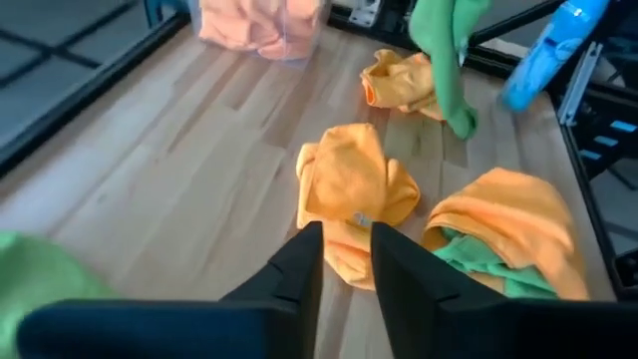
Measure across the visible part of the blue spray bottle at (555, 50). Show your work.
Physical size ≈ 5.6 cm
Edges: (540, 37), (566, 60)
Size in the image = √((566 − 540)² + (60 − 37)²) = 35 px
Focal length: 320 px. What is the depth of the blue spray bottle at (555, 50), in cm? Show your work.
Distance from the camera = focal length × physical size / size in the image = 320 × 5.6 / 35 = 51.2 cm
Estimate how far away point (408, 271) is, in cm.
7.0
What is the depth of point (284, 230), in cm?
37.7
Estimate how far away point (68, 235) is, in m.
0.33
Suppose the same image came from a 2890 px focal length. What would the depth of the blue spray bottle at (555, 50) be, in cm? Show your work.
Distance from the camera = focal length × physical size / size in the image = 2890 × 5.6 / 35 = 462.4 cm
